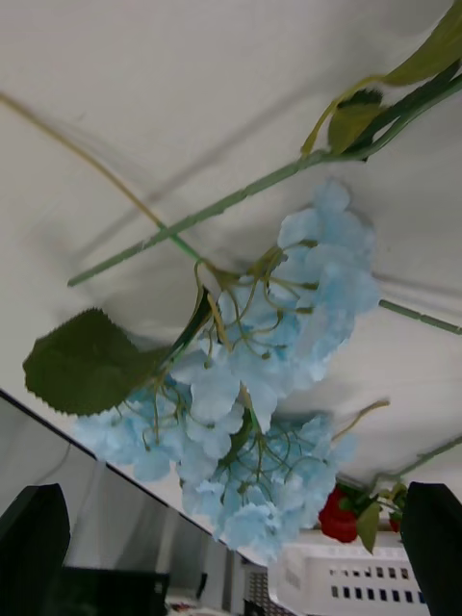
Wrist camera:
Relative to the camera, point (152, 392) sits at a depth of 0.328 metres.
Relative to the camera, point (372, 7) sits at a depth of 0.157 metres.
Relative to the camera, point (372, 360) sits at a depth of 0.325 metres.
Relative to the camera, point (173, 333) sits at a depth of 0.326 metres.
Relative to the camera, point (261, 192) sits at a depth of 0.223 metres.
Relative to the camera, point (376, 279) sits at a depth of 0.261 metres.
